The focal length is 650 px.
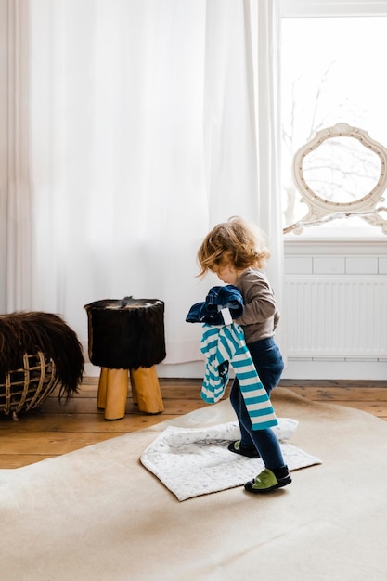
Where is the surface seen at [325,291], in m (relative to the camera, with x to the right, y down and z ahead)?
(0.63, 0.01, 3.08)

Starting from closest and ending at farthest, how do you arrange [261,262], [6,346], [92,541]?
[92,541] < [261,262] < [6,346]

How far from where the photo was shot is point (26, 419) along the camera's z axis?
2619 mm

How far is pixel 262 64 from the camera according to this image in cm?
292

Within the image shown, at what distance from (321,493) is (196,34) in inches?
82.2

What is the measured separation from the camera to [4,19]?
298 cm

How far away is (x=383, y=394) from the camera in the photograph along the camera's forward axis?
2943 mm

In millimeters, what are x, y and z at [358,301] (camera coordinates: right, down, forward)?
(786, 51, 3076)

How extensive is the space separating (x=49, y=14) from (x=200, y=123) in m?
0.85

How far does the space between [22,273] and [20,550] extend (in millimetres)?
1677

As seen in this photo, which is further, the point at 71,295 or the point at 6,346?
the point at 71,295

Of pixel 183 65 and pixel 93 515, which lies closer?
pixel 93 515

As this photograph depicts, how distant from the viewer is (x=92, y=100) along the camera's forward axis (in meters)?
2.99

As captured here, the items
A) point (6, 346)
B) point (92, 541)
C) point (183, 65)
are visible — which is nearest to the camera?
point (92, 541)

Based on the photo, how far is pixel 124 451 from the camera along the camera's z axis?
223 cm

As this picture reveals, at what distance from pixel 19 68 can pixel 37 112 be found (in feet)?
0.68

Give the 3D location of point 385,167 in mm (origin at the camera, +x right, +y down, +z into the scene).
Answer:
(965, -618, 3248)

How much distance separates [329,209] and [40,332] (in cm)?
158

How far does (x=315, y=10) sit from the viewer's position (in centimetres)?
321

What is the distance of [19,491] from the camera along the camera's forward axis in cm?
190

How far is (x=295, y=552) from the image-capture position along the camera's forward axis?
5.08ft

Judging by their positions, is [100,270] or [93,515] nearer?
[93,515]

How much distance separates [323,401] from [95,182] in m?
1.45
